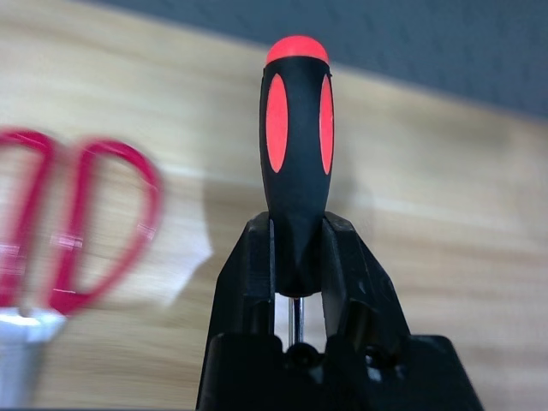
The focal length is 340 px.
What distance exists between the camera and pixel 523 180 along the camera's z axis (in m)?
0.255

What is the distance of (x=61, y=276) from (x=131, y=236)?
0.115 ft

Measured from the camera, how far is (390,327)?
7.6cm

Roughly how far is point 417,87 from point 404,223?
0.334 ft

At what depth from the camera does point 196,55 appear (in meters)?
0.217

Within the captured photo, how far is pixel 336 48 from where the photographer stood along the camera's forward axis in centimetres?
21.6

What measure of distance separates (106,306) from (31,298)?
1.25 inches

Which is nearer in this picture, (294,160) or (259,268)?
(259,268)

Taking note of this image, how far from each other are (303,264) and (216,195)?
0.293ft

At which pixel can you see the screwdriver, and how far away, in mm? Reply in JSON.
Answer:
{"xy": [296, 163], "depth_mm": 116}

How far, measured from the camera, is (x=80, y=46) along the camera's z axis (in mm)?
198

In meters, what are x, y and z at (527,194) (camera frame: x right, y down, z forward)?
(0.189, -0.009, 0.251)

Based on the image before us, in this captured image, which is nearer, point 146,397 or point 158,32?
point 146,397

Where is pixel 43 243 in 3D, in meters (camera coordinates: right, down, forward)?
(-0.110, 0.018, 0.160)

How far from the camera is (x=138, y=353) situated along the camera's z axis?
0.156 meters

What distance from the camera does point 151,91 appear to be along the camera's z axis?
0.661 ft

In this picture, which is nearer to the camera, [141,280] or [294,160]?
[294,160]

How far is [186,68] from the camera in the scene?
8.34 inches
